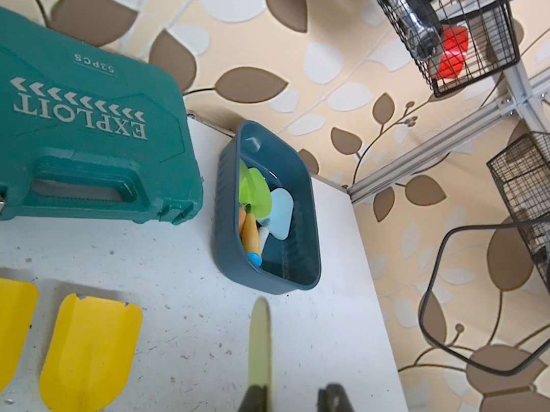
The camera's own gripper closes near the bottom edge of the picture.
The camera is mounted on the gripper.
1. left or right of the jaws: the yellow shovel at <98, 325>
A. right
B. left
B
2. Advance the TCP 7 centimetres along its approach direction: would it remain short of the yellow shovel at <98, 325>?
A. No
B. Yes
B
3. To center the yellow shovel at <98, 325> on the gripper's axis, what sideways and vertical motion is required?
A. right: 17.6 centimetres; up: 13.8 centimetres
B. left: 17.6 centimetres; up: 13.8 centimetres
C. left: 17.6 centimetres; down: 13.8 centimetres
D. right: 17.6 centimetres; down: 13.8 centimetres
C
